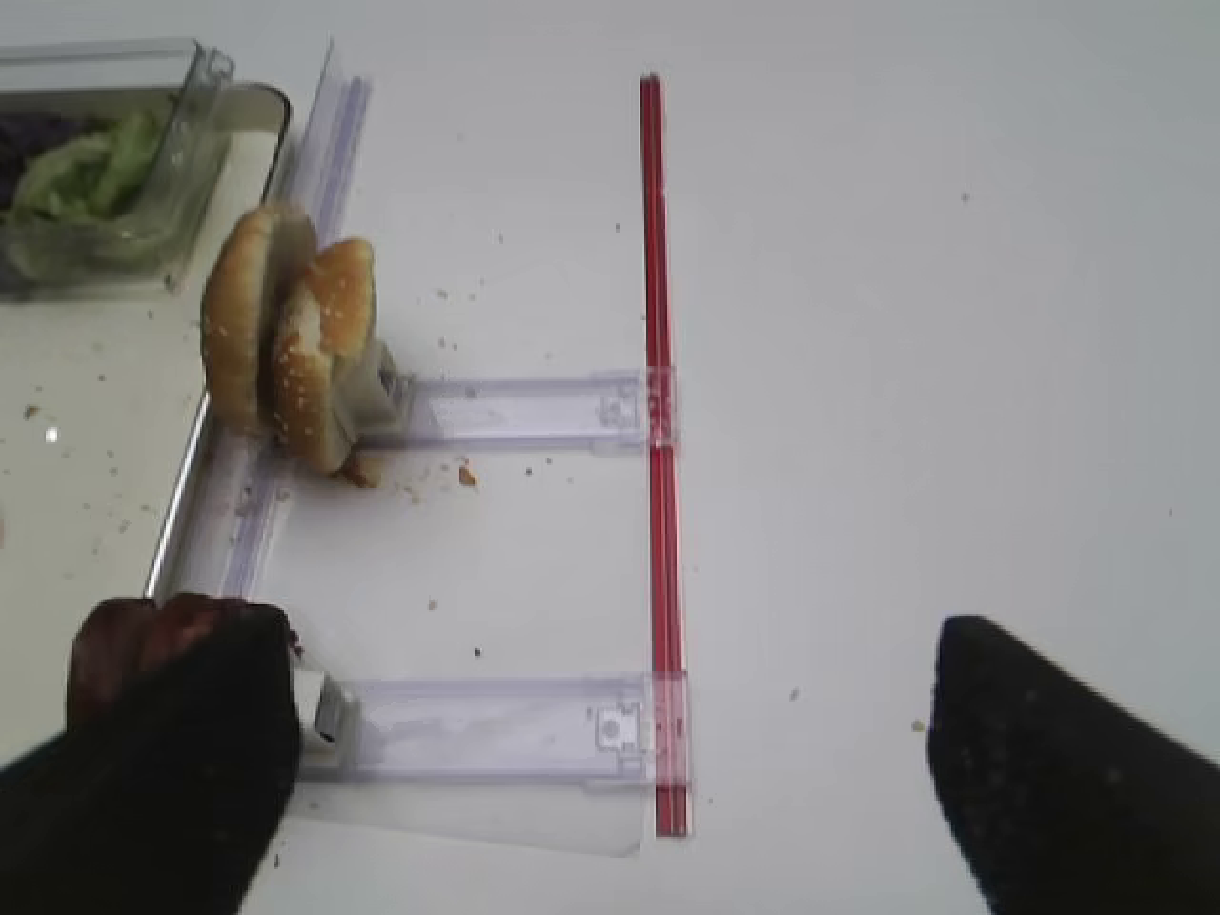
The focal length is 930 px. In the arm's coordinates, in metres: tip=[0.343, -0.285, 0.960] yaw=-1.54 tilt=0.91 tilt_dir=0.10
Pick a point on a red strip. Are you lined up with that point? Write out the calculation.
Red strip: at (662, 475)
Where the gripper would land if lowered vertically: (669, 863)
Offset right in the image ≈ 0.001 m
Offset up in the image ≈ 0.144 m
Image right, in the arm's axes = (cos(yaw), sin(yaw)) = (cos(-1.54), sin(-1.54)) = (0.031, -1.000)
Image up, in the arm's axes = (-sin(yaw), cos(yaw)) = (1.000, 0.031)
Move = offset right × image right + offset up × image up = 0.001 × (0.031, -1.000) + 0.144 × (1.000, 0.031) = (0.144, 0.003) m
Target = tip + move = (0.343, -0.285) + (0.144, 0.003) = (0.487, -0.282) m
Distance to move = √(0.144² + 0.003²) = 0.144 m
Lined up (within 0.02 m)? 0.144 ≥ 0.02, so no
